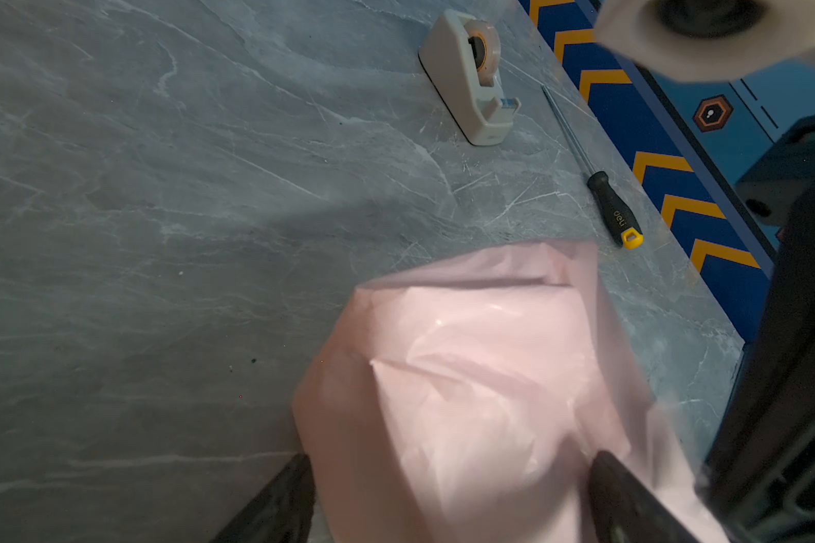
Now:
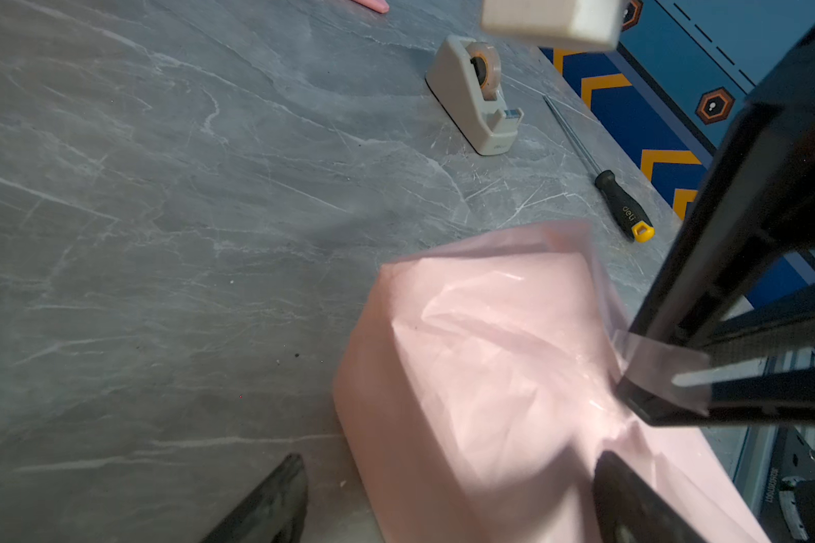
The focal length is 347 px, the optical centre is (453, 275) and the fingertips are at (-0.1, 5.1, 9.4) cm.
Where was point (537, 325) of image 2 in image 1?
[531, 366]
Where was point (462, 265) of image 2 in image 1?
[454, 297]
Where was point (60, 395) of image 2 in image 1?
out of view
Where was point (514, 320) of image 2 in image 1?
[508, 360]
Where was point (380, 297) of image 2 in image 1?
[356, 328]
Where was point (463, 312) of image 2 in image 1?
[453, 352]
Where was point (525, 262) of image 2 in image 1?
[522, 296]
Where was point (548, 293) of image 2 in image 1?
[544, 330]
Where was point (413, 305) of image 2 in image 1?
[397, 344]
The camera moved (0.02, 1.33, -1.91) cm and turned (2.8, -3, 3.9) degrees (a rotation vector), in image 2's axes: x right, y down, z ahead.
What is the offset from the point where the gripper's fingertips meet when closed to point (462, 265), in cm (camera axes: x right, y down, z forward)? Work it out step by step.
Match in image 1: (454, 297)
Lens distortion: small
With the camera's turn undone = (454, 297) rotated by (-2.8, 3, -3.9) degrees = (474, 313)
Shift in y = 313 − 265 = 48 px
Pixels from centre = 313 − 275 = 38 px
Depth = (focal length × move down − pixels from centre × move ahead) / shift = (347 × 1.33 − 38 × (-1.91)) / 48 = (461.51 − (-72.58)) / 48 = 534.09 / 48 = 11.1 cm
Right of the camera = (x − centre x) × depth / focal length = (462 − 453) × 11.1 / 347 = 0.3 cm
Down from the camera = (y − centre y) × depth / focal length = (265 − 275) × 11.1 / 347 = -0.3 cm
From the fingertips = (right, down, depth) − fingertips = (0.3, -0.3, 11.1) − (-0.1, 5.1, 9.4) = (0.4, -5.4, 1.7) cm
If I closed now, would that point be between the fingertips? no
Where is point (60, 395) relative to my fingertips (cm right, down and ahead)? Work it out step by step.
Match in image 1: out of view, so can't triangulate
Depth by eye ≈ 15.0 cm
Right of the camera ≈ -17.0 cm
Down from the camera ≈ 4.9 cm
From the fingertips = (right, down, depth) − fingertips = (-17.0, 4.9, 15.0) − (-0.1, 5.1, 9.4) = (-16.9, -0.2, 5.6) cm
If I closed now, would that point be between the fingertips? no
